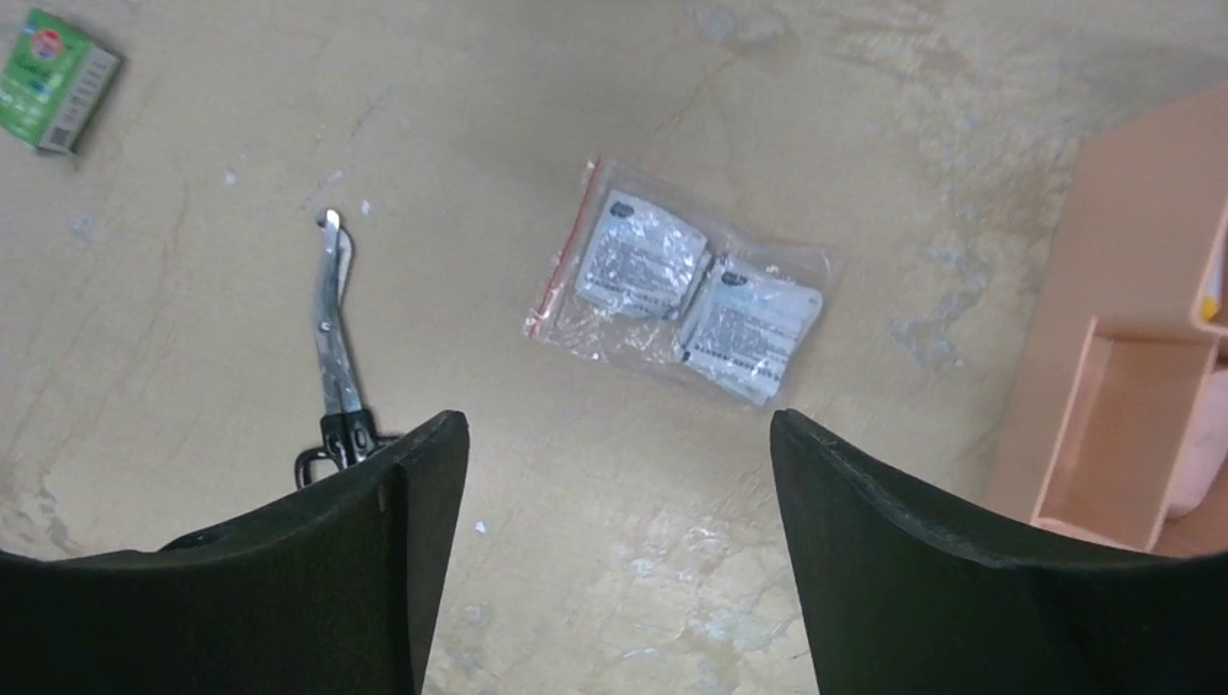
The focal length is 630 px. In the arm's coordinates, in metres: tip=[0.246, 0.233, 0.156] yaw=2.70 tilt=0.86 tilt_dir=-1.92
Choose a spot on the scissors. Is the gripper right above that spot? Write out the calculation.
Scissors: at (346, 423)
Spot straight below the gripper: (656, 378)
Error right in the picture ≈ -0.152 m
Error up in the picture ≈ -0.023 m
Picture right, in the arm's axes = (cos(yaw), sin(yaw)) = (cos(2.70), sin(2.70)) = (-0.904, 0.427)
Picture up, in the arm's axes = (-sin(yaw), cos(yaw)) = (-0.427, -0.904)
Move = error right × picture right + error up × picture up = -0.152 × (-0.904, 0.427) + (-0.023) × (-0.427, -0.904) = (0.147, -0.044) m
New position = tip + move = (0.246, 0.233) + (0.147, -0.044) = (0.393, 0.189) m
Length of the move = √(0.147² + (-0.044)²) = 0.153 m
Lined up (within 0.02 m)? 0.153 ≥ 0.02, so no
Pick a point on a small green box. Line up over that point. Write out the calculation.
Small green box: at (61, 68)
Spot straight below the gripper: (656, 378)
Error right in the picture ≈ -0.275 m
Error up in the picture ≈ 0.145 m
Picture right, in the arm's axes = (cos(yaw), sin(yaw)) = (cos(2.70), sin(2.70)) = (-0.904, 0.427)
Picture up, in the arm's axes = (-sin(yaw), cos(yaw)) = (-0.427, -0.904)
Move = error right × picture right + error up × picture up = -0.275 × (-0.904, 0.427) + 0.145 × (-0.427, -0.904) = (0.187, -0.249) m
New position = tip + move = (0.246, 0.233) + (0.187, -0.249) = (0.433, -0.016) m
Length of the move = √(0.187² + (-0.249)²) = 0.311 m
Lined up already (within 0.02 m)? 0.311 ≥ 0.02, so no
